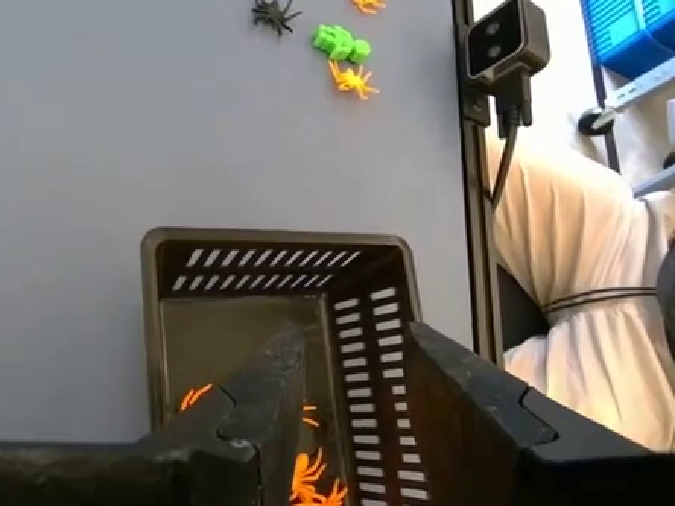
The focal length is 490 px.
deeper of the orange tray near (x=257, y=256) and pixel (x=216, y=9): pixel (x=216, y=9)
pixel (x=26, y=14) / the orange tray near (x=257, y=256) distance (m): 0.152
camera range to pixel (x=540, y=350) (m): 0.718
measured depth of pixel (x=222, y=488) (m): 0.043
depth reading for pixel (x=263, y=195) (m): 0.246
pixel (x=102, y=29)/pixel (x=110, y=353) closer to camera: pixel (x=110, y=353)
